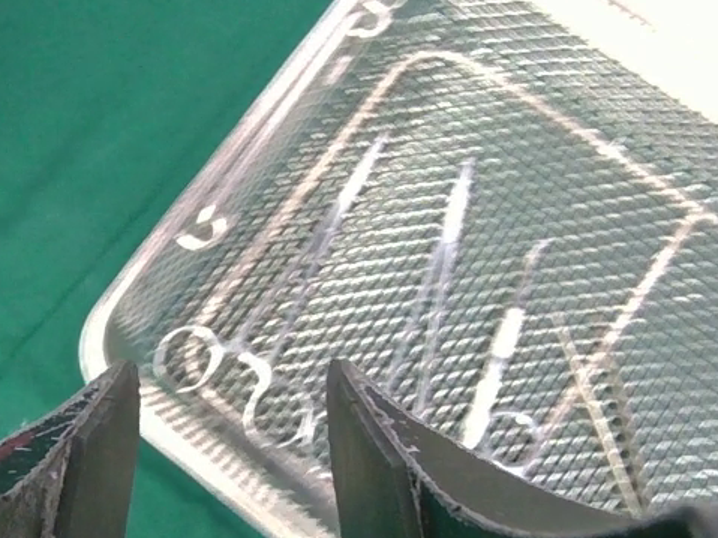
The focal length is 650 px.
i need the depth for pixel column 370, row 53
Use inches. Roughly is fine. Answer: ~13 in
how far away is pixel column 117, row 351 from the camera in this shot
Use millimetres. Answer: ~246 mm
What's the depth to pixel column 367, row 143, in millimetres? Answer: ~323 mm
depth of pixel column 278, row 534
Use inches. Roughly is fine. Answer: ~9 in
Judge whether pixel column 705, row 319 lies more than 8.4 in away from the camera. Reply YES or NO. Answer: YES
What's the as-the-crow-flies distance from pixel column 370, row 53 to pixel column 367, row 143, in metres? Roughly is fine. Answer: ~0.05 m
